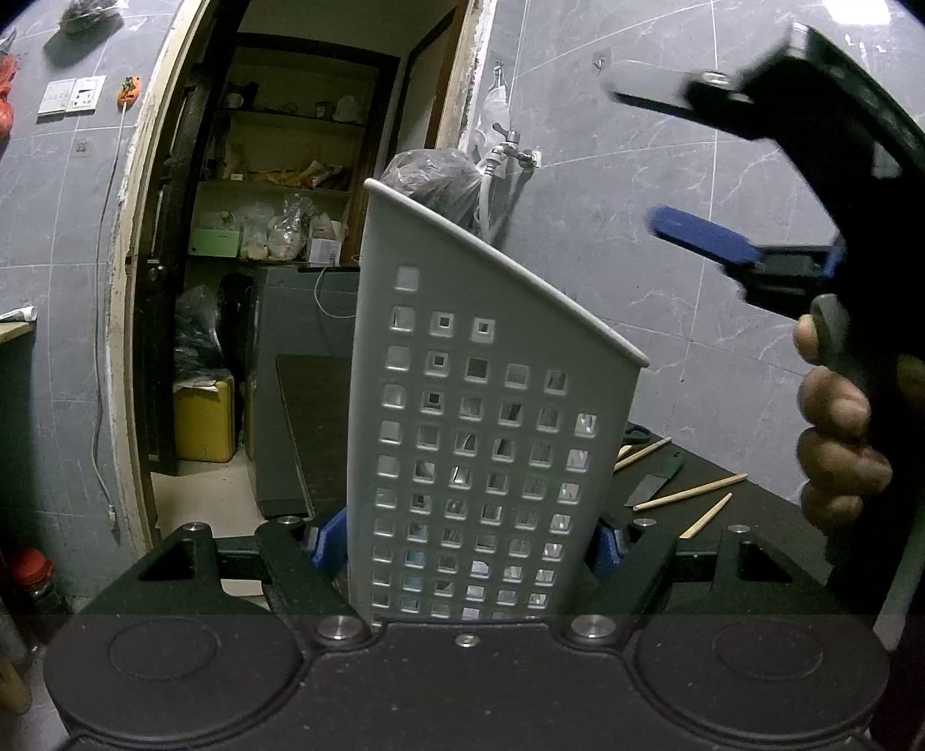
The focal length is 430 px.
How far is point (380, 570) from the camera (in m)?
0.122
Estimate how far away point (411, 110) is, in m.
1.628
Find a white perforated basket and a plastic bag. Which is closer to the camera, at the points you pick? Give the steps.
White perforated basket: at (492, 392), depth: about 10.8 cm
Plastic bag: at (441, 178), depth: about 73.6 cm
Compare the depths: 10.8 < 73.6
Closer to the camera: white perforated basket
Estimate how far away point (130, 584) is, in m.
0.061
